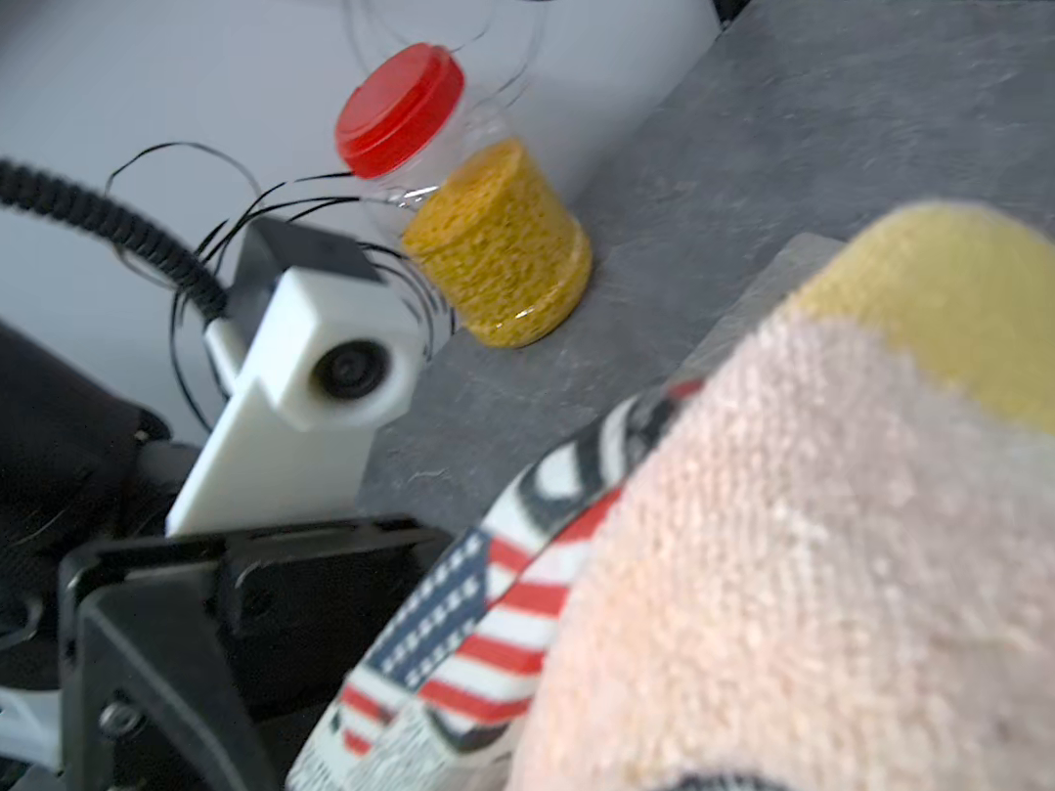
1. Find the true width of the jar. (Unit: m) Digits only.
0.125
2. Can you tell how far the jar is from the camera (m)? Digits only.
0.504
